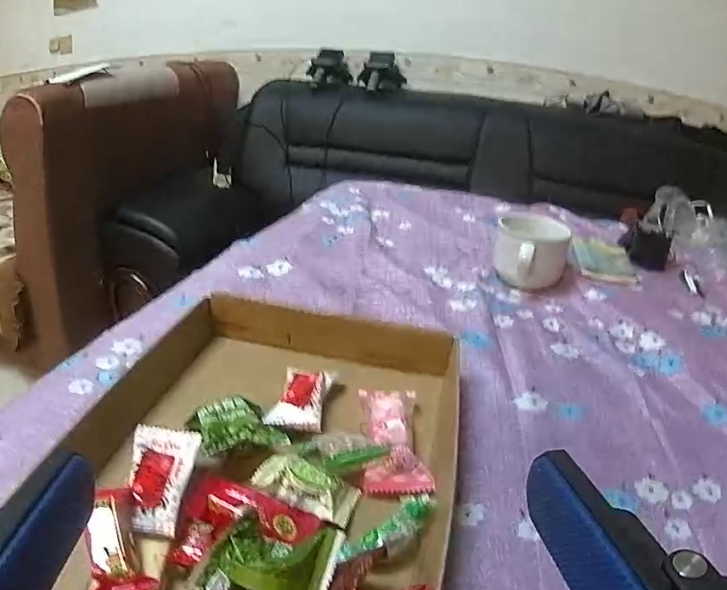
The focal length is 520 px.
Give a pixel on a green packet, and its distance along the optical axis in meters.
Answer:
(274, 562), 0.200 meters

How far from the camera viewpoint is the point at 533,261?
532 mm

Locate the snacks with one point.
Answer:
[265, 516]

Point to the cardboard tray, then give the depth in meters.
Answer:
(405, 351), 0.398 meters

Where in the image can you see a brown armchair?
[113, 201]

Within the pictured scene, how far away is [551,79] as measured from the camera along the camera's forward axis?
5.377ft

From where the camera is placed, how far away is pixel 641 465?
0.32 m

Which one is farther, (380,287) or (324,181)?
(324,181)

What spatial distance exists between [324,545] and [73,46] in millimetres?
2628

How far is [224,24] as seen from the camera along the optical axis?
6.046 feet

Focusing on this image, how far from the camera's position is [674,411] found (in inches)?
14.61

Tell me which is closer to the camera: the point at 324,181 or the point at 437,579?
the point at 437,579

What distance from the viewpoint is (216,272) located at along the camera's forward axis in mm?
528

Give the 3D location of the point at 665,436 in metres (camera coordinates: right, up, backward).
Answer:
(0.236, -0.107, -0.346)

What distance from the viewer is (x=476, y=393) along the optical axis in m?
0.39

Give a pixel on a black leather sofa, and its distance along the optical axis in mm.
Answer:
(486, 150), 1549 mm

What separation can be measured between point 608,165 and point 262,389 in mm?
1468

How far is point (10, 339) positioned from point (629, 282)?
1600 mm

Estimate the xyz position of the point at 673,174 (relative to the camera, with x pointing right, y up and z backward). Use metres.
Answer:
(0.992, 0.379, -1.427)

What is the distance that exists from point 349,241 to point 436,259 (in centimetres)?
10.7

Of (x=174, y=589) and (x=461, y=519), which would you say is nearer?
(x=174, y=589)

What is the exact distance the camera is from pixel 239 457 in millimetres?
295

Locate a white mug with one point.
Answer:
(529, 251)
